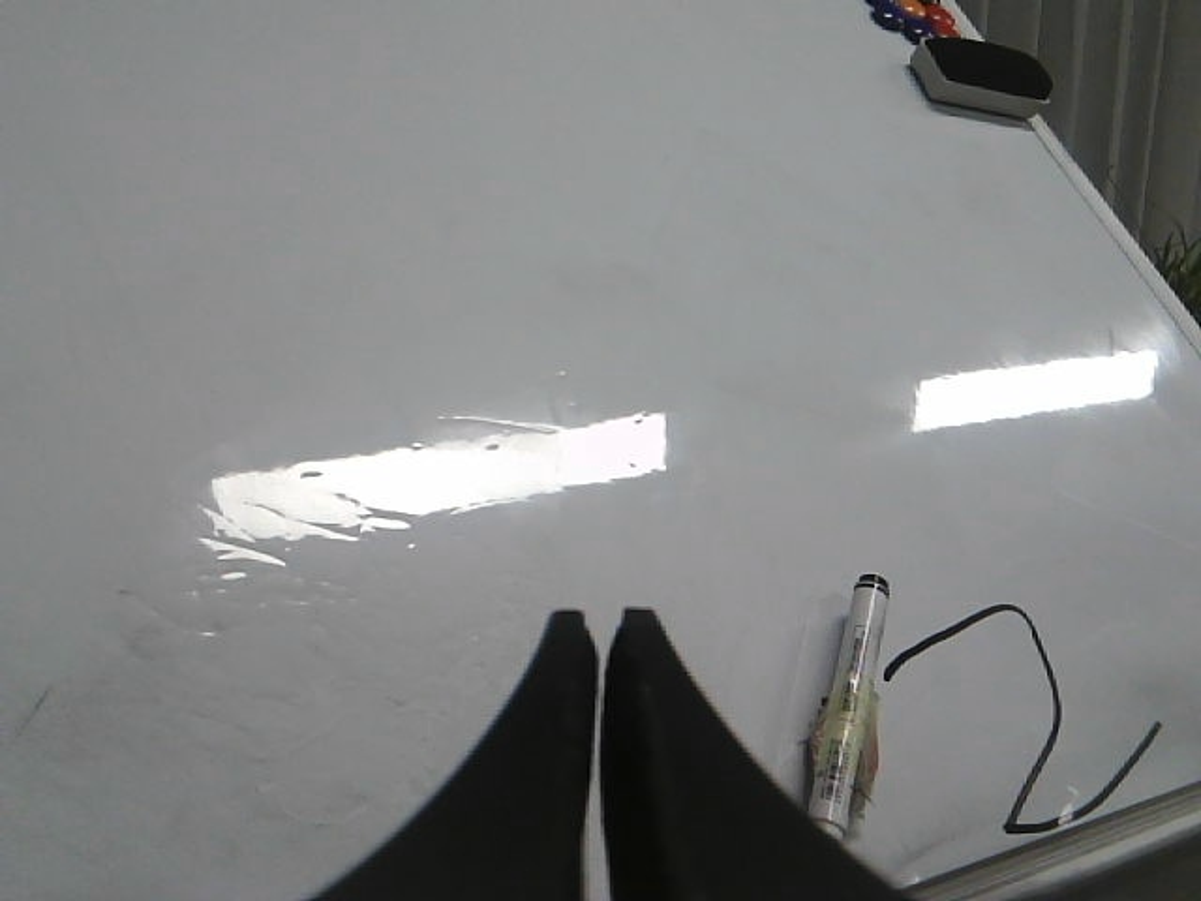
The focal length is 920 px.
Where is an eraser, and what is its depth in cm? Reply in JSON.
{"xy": [982, 70], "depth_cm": 71.4}
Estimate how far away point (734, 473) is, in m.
0.448
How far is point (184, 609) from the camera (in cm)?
32.8
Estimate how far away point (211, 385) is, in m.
0.377
